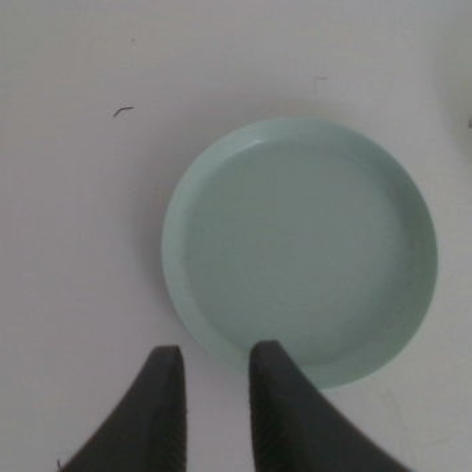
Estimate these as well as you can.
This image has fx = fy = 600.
gripper advance to level with the mint green bowl at (298,235):
29.5 cm
the mint green bowl at (298,235) sideways distance from gripper:
right: 6.5 cm
